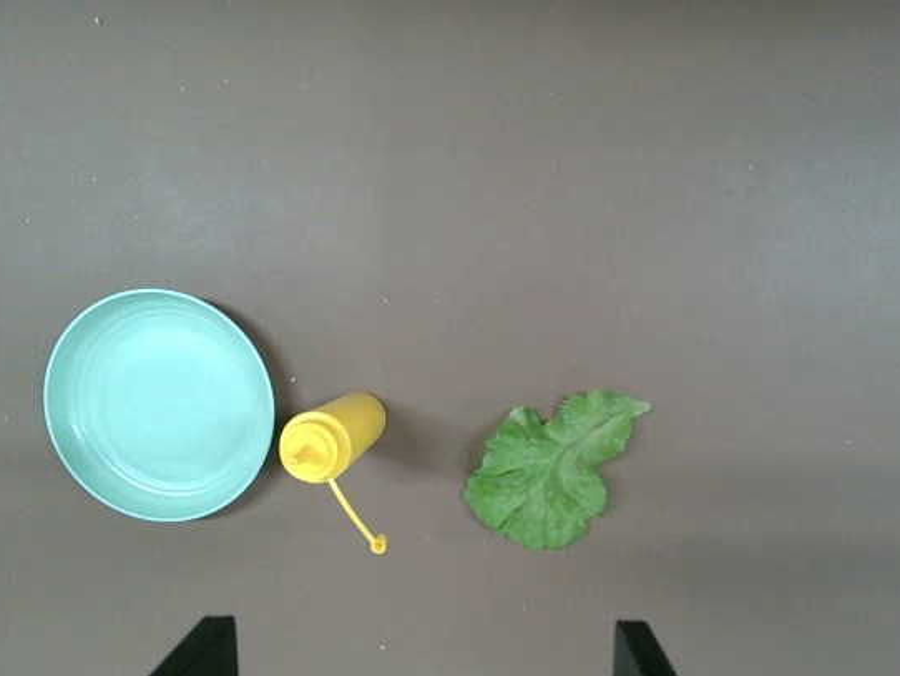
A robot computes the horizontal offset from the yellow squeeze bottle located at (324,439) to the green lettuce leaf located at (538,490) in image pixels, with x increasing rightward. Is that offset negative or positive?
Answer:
positive
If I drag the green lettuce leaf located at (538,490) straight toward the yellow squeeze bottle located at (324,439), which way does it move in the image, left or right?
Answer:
left
